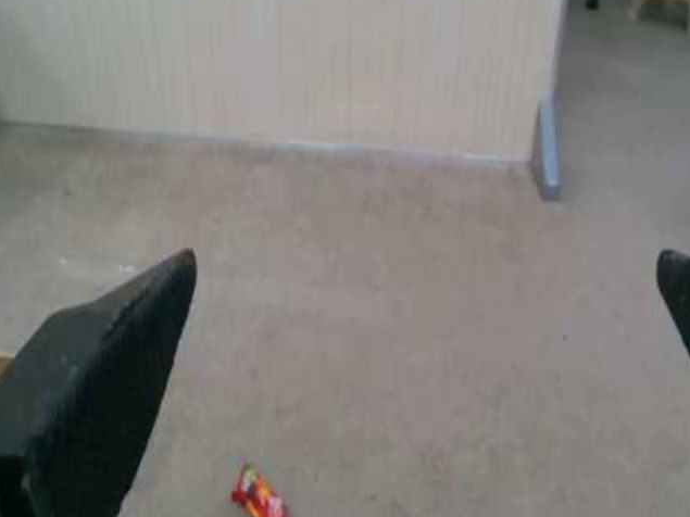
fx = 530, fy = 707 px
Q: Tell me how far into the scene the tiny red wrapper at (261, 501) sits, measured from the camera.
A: 52.3 centimetres
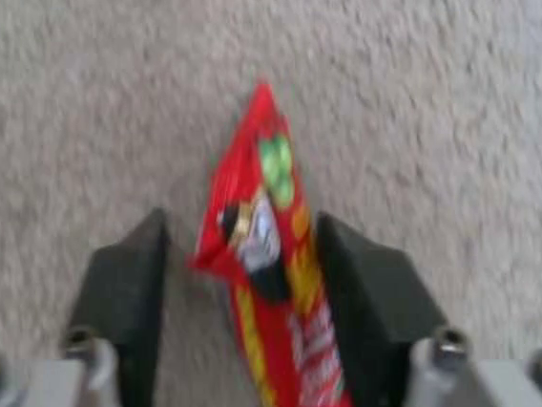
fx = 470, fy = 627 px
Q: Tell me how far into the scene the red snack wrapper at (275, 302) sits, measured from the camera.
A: 11.9 centimetres
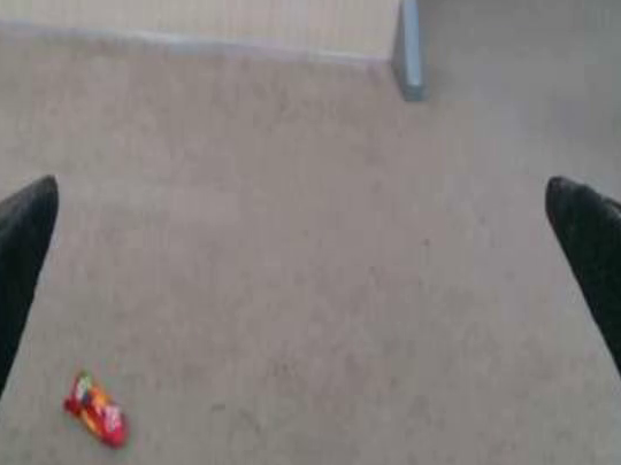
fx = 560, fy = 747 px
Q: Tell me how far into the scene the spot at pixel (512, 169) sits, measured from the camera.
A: 91.9 centimetres
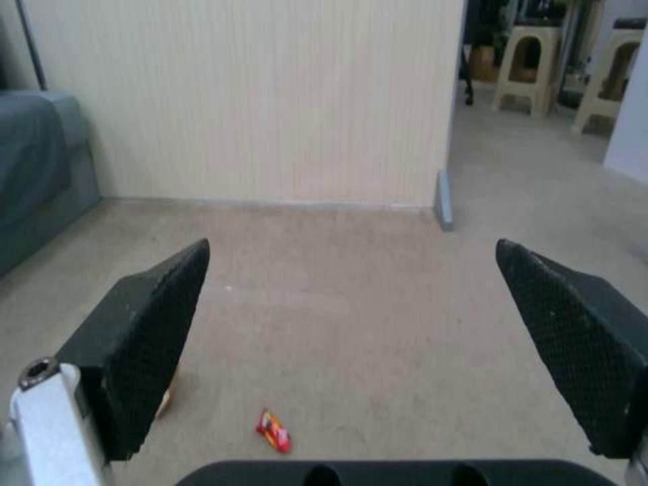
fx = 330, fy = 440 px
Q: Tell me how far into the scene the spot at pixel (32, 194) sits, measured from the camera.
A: 86.1 centimetres
